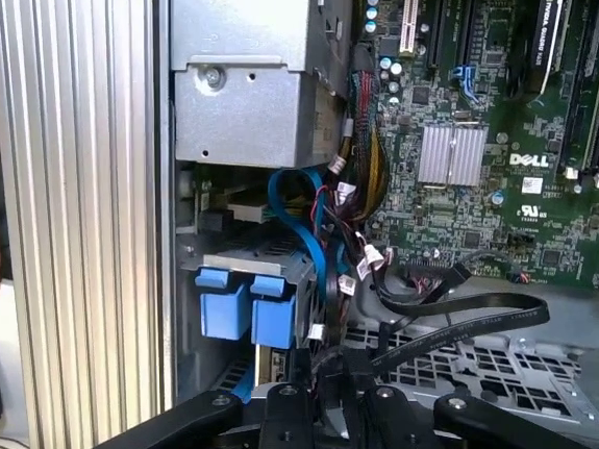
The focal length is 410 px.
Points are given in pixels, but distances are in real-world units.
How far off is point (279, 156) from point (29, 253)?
0.38 metres

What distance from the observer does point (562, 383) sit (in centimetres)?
29.1

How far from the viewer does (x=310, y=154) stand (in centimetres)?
22.6

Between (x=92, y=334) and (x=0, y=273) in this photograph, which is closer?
(x=92, y=334)

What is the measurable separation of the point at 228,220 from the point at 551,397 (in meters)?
0.24

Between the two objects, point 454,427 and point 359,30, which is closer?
point 454,427

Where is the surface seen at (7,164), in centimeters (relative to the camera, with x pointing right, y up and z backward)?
(-30.6, 6.3, -42.4)

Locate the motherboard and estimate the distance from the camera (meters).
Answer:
(500, 140), 0.303 meters

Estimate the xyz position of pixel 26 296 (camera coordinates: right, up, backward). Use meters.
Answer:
(-0.305, -0.080, -0.449)

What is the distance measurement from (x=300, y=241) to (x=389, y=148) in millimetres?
109

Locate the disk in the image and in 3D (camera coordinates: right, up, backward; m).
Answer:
(272, 320), at (-0.015, -0.052, -0.220)

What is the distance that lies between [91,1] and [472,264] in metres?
0.41

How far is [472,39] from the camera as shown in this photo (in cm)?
29.5

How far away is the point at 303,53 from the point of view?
18.4 cm

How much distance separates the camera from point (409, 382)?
0.925ft

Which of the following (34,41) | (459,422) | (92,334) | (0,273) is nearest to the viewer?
(459,422)

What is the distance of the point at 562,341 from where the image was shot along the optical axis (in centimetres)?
33.3

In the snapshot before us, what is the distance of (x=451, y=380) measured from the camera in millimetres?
287

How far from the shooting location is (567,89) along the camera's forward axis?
0.29 meters
